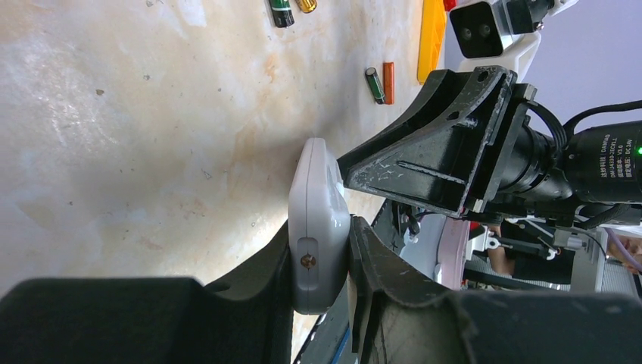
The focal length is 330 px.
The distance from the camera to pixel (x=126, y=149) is 11.9 cm.
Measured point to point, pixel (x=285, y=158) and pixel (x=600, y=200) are 22.5 cm apart.
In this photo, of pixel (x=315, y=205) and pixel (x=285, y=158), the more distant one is pixel (x=285, y=158).
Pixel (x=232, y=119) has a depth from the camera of 16.3 cm.
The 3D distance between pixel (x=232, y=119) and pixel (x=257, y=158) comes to 2.9 cm.
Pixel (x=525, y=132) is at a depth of 24.0 cm.
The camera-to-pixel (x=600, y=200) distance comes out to 23.1 cm.
